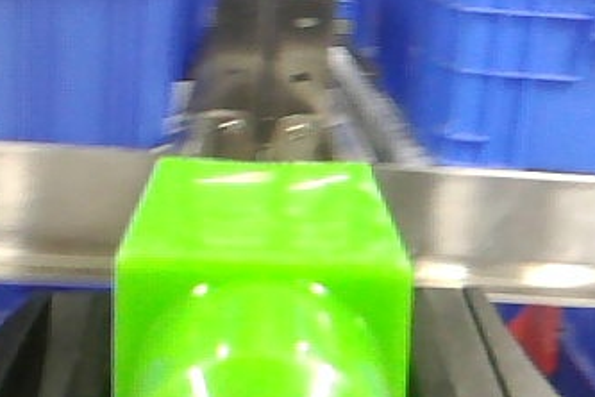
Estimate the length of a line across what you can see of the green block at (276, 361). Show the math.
Real size ≈ 3.1 cm
Opposite edges: (113, 361), (408, 361)
Size in pixels = 408 - 113 = 295 px
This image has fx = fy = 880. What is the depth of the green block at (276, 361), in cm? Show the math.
Depth = focal length × real size / size in pixels = 880 × 3.1 / 295 = 9.2 cm
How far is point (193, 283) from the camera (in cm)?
9.2
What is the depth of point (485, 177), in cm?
64.9
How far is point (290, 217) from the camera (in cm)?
10.3
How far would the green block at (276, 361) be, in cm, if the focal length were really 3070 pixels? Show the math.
Depth = focal length × real size / size in pixels = 3070 × 3.1 / 295 = 32.3 cm
